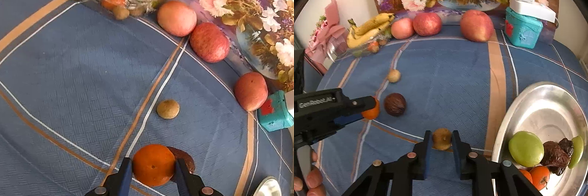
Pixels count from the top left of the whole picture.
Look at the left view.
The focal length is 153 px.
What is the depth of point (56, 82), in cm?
13.9
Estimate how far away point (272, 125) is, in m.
0.288
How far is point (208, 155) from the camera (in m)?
0.201
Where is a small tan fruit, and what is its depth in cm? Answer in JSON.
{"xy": [167, 108], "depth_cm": 17.6}
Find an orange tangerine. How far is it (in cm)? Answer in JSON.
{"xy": [153, 168], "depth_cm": 11.1}
